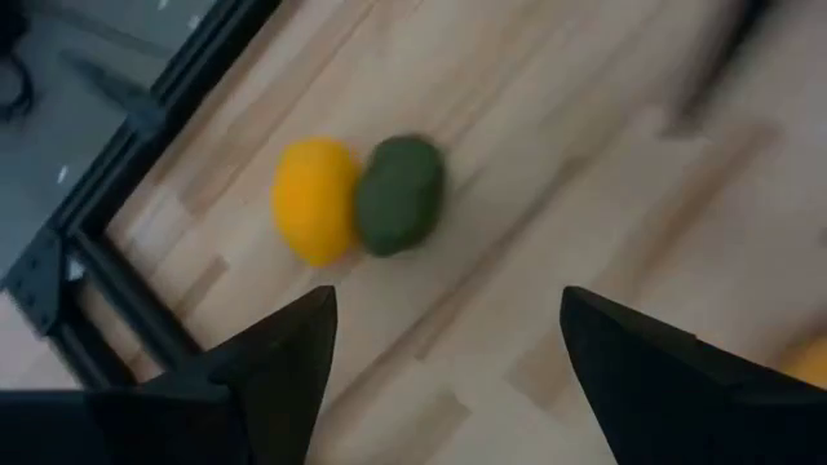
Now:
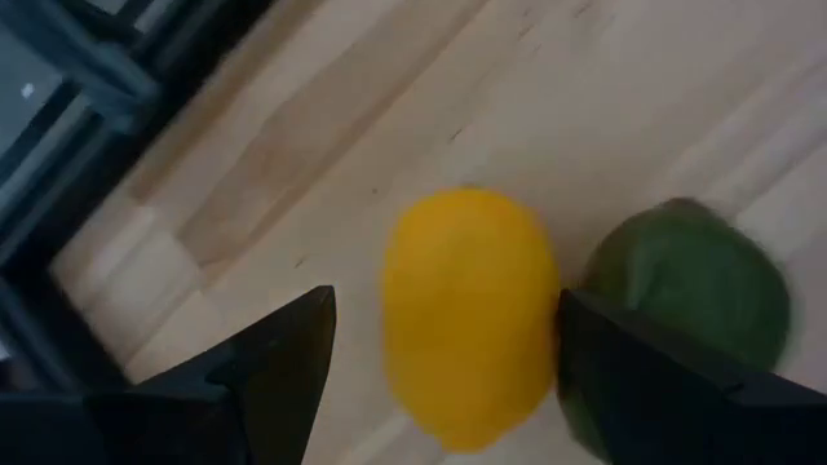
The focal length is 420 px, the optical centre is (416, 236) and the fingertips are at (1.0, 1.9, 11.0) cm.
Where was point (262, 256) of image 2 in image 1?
[226, 202]
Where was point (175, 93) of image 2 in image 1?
[178, 118]
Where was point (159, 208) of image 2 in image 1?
[169, 185]
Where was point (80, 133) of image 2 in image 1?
[124, 146]
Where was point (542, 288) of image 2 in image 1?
[342, 179]
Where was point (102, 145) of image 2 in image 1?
[137, 150]
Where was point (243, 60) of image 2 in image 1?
[218, 93]
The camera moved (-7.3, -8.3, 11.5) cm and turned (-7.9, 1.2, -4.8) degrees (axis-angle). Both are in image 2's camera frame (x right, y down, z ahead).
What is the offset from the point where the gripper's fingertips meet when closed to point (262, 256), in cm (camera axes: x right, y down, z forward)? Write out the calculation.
In image 1: (226, 202)
Lens distortion: small
With the camera's turn undone = (226, 202) rotated by (7.9, -1.2, 4.8) degrees = (217, 125)
Shift in y = 125 - 256 = -131 px
Pixels from centre = 125 - 236 = -111 px
Depth = (focal length * move down - pixels from centre * move ahead) / shift = (420 * (-8.3) - (-111) * 11.5) / (-131) = (-3486 - (-1276.5)) / (-131) = -2209.5 / (-131) = 16.9 cm
Right of the camera = (x - centre x) * depth / focal length = (262 - 416) * 16.9 / 420 = -6.2 cm
Down from the camera = (y - centre y) * depth / focal length = (256 - 236) * 16.9 / 420 = 0.8 cm
Offset = (right, down, depth) - fingertips = (-6.2, 0.8, 16.9) - (1.0, 1.9, 11.0) = (-7.2, -1.1, 5.9) cm
Between the fingers? no
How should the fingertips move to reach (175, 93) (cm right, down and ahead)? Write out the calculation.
In image 1: (178, 118)
Lens distortion: small
With the camera's turn undone = (178, 118) rotated by (7.9, -1.2, 4.8) degrees = (167, 29)
Shift in y = 29 - 93 = -64 px
Pixels from centre = 29 - 236 = -207 px
Depth = (focal length * move down - pixels from centre * move ahead) / shift = (420 * (-8.3) - (-207) * 11.5) / (-64) = (-3486 - (-2380.5)) / (-64) = -1105.5 / (-64) = 17.3 cm
Right of the camera ~ -10.1 cm
Down from the camera ~ -6.0 cm
Offset = (right, down, depth) - fingertips = (-10.1, -6.0, 17.3) - (1.0, 1.9, 11.0) = (-11.1, -7.9, 6.3) cm
Between the fingers? no
